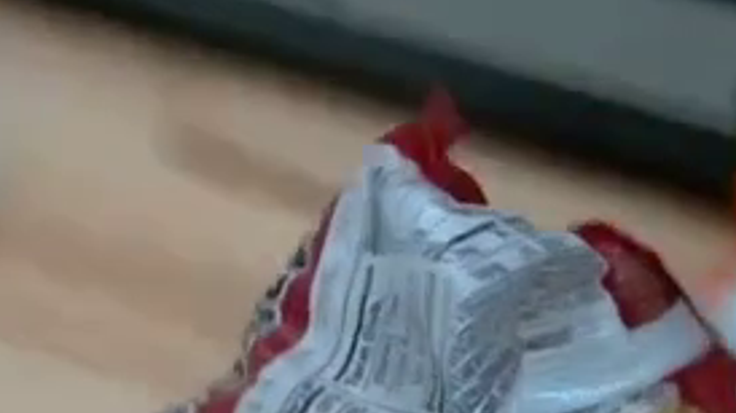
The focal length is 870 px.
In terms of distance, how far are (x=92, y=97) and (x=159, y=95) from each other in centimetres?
2.3

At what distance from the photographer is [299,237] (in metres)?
0.26

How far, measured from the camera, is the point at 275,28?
30.3cm

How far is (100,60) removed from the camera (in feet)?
1.04

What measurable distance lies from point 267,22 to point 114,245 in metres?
0.10

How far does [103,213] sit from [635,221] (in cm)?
16.3

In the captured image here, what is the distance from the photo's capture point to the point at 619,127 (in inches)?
10.84

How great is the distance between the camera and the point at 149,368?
9.22 inches

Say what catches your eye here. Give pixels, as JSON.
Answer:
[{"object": "red packet", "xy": [390, 371]}]

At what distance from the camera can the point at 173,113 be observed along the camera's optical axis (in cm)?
29.7

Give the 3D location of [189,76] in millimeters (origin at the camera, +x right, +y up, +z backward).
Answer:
(-62, 44, -309)

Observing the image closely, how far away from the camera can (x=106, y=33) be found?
12.76 inches

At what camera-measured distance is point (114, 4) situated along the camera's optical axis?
322mm

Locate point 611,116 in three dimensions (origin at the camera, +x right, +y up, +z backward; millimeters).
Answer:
(76, 27, -276)
